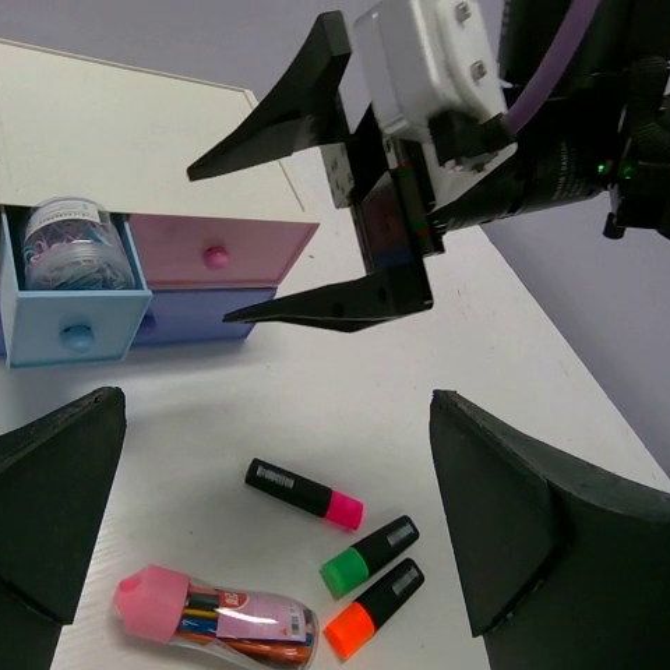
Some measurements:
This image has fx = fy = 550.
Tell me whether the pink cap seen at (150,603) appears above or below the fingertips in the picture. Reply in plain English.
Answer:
In the picture, the pink cap seen at (150,603) is below the fingertips.
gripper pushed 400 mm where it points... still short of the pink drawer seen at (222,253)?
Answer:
no
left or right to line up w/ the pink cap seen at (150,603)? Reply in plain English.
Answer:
From the hand's current position, the pink cap seen at (150,603) is to the left.
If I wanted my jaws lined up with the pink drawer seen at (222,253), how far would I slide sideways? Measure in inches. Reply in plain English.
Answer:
In the left-right direction, the pink drawer seen at (222,253) is displaced from the claw by 2.0 in to the left.
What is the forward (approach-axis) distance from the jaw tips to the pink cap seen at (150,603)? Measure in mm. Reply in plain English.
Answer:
The remaining forward travel before the fingers are even with the pink cap seen at (150,603) is 5 mm.
